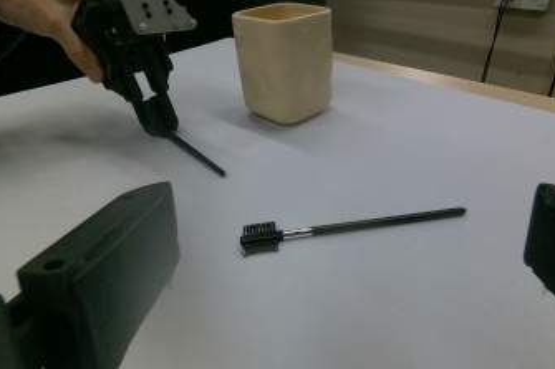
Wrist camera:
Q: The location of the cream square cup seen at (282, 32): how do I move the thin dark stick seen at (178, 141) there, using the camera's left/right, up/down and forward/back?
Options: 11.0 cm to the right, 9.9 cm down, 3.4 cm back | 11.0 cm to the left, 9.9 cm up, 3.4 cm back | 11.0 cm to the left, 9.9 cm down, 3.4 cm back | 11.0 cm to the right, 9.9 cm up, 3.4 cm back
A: 11.0 cm to the right, 9.9 cm up, 3.4 cm back
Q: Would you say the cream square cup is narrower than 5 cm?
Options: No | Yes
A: No
